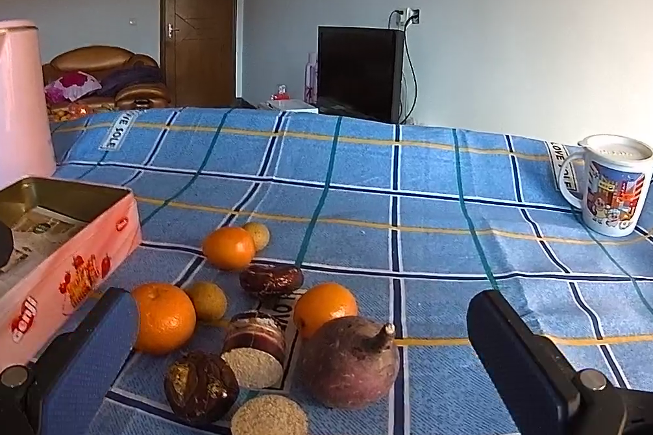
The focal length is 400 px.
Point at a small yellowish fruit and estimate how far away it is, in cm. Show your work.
Pixel: (208, 296)
Endpoints: (200, 280), (217, 319)
Span in the image = √((217 − 200)² + (319 − 280)²) = 43 px
Physical span ≈ 2.7 cm
Distance = focal length × physical span ÷ span in the image = 400 × 2.7 ÷ 43 = 25.1 cm
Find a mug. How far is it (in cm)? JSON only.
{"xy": [619, 164], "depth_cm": 31.9}
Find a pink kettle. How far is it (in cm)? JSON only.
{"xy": [6, 135], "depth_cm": 39.5}
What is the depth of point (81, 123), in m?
0.565
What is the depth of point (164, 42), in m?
4.119
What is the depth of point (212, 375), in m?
0.165
